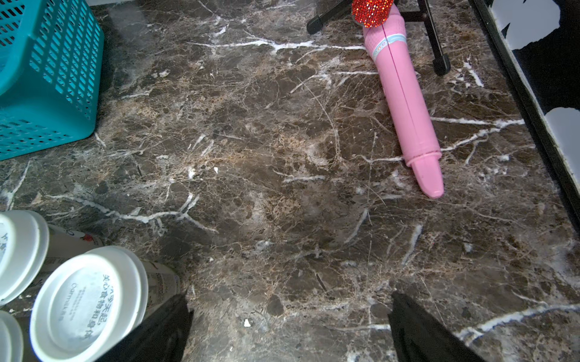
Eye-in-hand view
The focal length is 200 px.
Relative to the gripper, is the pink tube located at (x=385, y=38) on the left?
Nope.
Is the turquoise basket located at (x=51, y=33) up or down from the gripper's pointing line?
Up.
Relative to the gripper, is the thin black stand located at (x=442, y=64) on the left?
Nope.
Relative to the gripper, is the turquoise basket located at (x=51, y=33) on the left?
Yep.
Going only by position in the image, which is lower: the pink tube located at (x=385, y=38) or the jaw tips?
The jaw tips.
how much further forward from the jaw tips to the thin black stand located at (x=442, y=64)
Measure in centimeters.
22.5 cm.
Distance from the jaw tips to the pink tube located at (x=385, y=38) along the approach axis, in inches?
8.8 in.
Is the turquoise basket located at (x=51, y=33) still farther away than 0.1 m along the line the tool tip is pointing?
Yep.
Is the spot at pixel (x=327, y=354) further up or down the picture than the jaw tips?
Down.
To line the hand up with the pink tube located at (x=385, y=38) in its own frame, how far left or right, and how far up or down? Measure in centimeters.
Right 11.3 cm, then up 12.6 cm.
